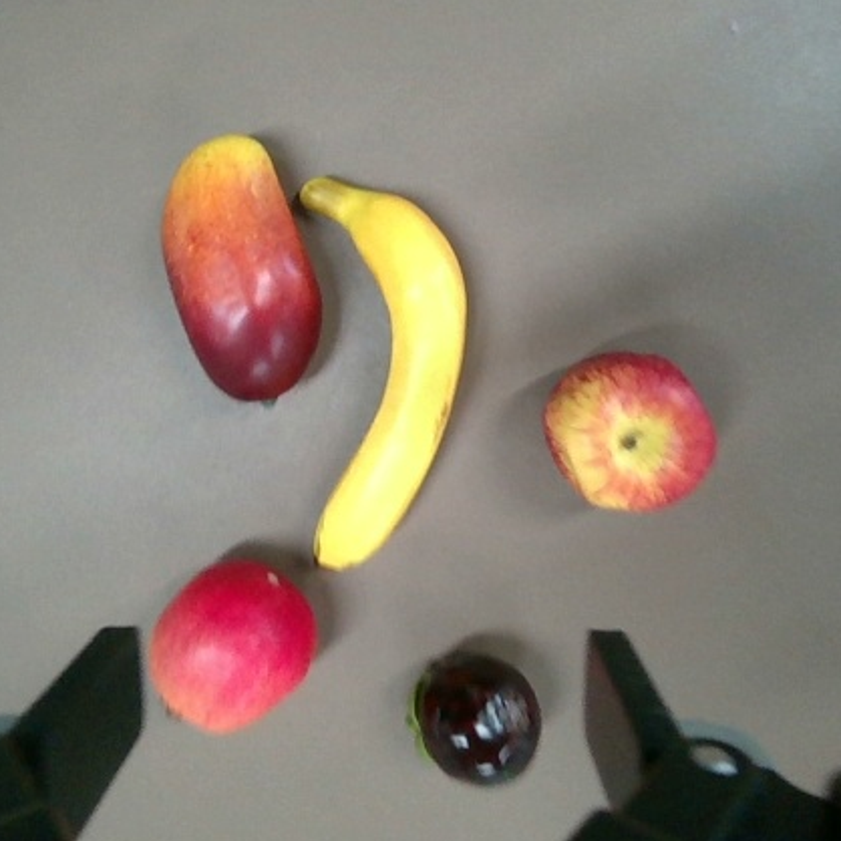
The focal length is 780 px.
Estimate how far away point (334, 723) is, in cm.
42.3
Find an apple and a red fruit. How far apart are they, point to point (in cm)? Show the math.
Apple: at (628, 421), depth ~ 32.6 cm
Red fruit: at (234, 640), depth ~ 35.5 cm
Gap across the image ~ 20.0 cm
Depth gap = 35.5 - 32.6 = 2.9 cm
Total distance = sqrt(gap across the image**2 + depth gap**2) = sqrt(20.0**2 + 2.9**2) = 20.2 cm
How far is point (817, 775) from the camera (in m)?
0.403
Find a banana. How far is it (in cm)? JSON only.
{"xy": [409, 254], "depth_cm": 34.7}
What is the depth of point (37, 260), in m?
0.398
